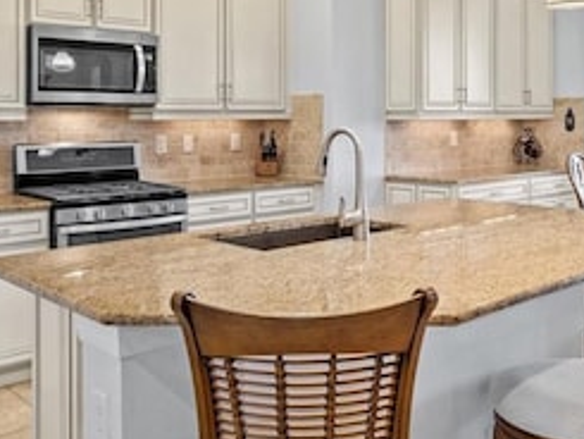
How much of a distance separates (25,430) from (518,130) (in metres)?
4.75

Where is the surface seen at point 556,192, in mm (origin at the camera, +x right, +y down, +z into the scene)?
(2170, -235, 6016)

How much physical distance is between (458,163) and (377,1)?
1.66m

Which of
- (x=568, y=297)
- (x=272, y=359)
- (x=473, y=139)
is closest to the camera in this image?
(x=272, y=359)

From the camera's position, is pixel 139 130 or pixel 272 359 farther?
pixel 139 130

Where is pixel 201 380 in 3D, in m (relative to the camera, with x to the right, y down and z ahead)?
(-0.16, 0.29, 1.42)

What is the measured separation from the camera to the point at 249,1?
489 centimetres

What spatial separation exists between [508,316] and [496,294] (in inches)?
26.2

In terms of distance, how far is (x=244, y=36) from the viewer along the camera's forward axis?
193 inches

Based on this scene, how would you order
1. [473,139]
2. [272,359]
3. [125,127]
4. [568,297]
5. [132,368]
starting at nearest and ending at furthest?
[272,359]
[132,368]
[568,297]
[125,127]
[473,139]

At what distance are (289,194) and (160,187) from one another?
0.94 m

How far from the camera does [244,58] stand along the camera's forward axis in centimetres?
492

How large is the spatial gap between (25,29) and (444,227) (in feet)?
8.47

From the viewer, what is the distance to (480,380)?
2.29 meters

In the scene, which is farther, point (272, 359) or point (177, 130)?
point (177, 130)

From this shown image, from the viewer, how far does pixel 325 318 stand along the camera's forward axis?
4.34ft

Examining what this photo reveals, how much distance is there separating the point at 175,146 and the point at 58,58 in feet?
3.66

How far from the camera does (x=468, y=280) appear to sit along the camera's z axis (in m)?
1.92

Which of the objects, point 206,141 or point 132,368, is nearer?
point 132,368

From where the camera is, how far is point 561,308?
2.64 metres

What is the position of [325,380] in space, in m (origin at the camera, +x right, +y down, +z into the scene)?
(0.06, 0.29, 1.41)

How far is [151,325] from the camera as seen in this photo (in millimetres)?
1609

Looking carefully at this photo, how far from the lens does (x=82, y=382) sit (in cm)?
200
